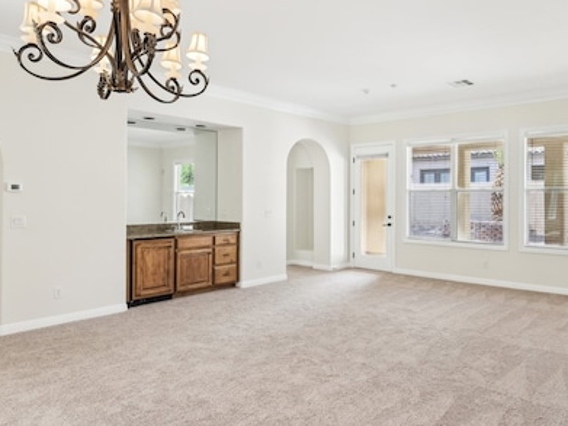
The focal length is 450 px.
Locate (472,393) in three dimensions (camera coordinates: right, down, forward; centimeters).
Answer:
(131, 124, 299)

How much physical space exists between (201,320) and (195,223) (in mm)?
2588

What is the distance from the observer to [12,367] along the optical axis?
12.7 feet

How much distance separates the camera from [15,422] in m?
2.94

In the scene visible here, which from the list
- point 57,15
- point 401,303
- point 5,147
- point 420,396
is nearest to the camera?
point 57,15

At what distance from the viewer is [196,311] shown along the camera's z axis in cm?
551

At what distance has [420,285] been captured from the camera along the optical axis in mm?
6710

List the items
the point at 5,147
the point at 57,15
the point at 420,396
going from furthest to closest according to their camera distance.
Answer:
the point at 5,147 > the point at 420,396 > the point at 57,15

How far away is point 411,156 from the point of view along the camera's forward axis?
7.73m

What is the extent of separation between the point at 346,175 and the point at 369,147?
713mm

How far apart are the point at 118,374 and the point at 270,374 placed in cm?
116

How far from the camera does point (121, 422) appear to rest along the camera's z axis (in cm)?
286

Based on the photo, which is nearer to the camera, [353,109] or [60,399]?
[60,399]

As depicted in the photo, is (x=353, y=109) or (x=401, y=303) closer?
(x=401, y=303)

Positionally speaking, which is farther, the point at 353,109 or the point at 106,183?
the point at 353,109

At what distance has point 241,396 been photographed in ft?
10.3

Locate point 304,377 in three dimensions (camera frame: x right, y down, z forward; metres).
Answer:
(0.17, 1.23, 3.41)

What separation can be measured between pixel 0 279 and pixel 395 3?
451 cm

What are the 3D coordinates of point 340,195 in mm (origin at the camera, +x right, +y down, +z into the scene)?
(1105, -336, 8486)

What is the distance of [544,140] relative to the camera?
238 inches

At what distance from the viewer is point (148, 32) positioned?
2.66m

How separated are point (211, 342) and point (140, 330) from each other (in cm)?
90

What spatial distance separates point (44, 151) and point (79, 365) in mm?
2352
